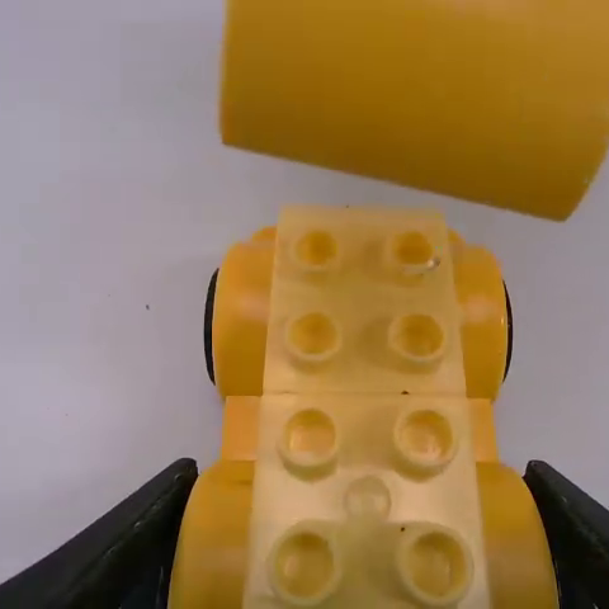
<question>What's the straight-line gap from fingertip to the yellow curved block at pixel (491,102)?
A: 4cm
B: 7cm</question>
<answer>B: 7cm</answer>
